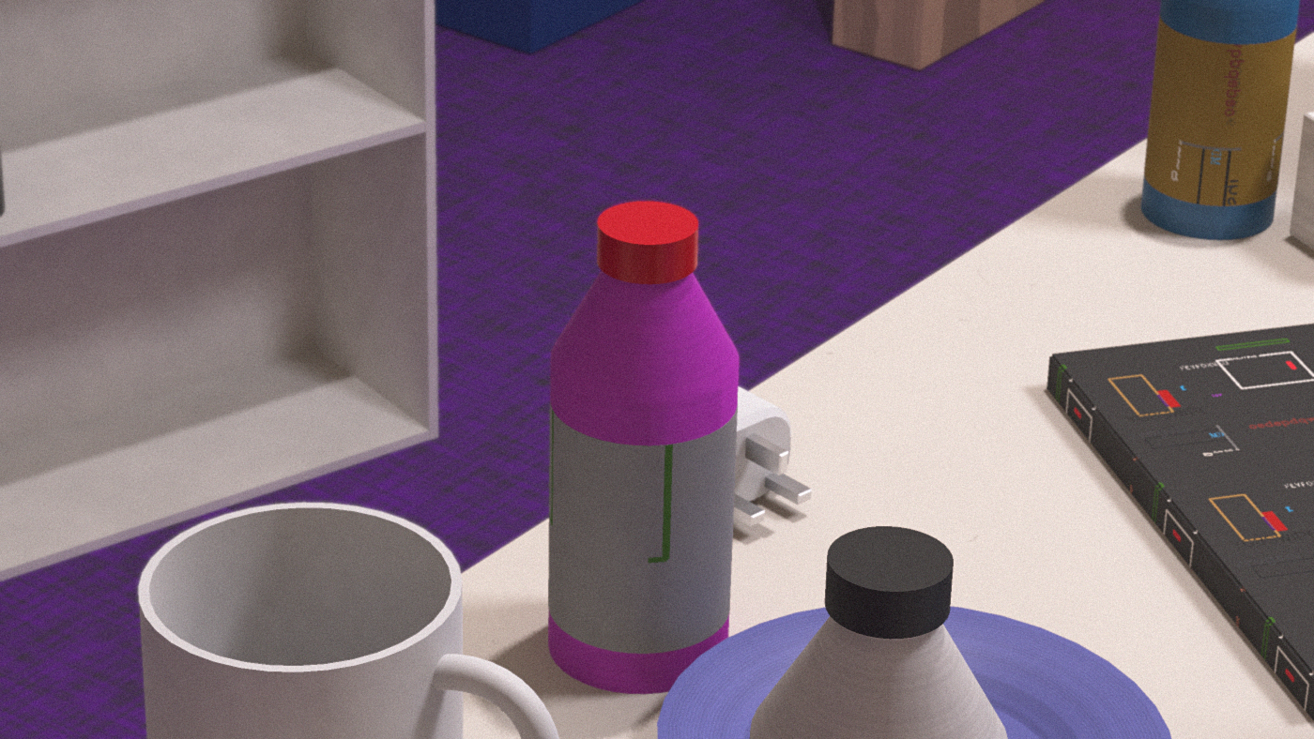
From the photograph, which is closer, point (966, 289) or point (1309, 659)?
point (1309, 659)

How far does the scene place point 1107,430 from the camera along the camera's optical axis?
1.18 metres

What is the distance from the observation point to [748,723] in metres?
1.02

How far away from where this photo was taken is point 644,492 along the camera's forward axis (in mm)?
1016

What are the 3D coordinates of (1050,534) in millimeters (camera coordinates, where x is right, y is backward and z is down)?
(132, -1142, 55)

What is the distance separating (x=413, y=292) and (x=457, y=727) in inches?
61.35

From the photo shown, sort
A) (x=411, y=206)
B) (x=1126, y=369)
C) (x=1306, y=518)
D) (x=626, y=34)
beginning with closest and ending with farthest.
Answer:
(x=1306, y=518) < (x=1126, y=369) < (x=411, y=206) < (x=626, y=34)

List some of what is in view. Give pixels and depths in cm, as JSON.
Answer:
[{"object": "bottle", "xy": [641, 461], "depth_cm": 101.1}]

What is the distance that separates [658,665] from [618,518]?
0.05 meters

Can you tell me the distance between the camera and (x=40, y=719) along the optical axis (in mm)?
2208

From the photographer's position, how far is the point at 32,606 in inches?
91.70

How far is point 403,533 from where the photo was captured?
97.9 centimetres

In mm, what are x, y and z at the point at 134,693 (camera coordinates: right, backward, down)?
(-344, -2237, 214)

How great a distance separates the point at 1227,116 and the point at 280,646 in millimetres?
493

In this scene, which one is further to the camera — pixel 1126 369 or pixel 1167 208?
pixel 1167 208

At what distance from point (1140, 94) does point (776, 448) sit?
6.846ft

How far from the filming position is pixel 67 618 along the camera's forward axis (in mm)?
2317

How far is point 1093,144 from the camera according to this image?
10.015 feet
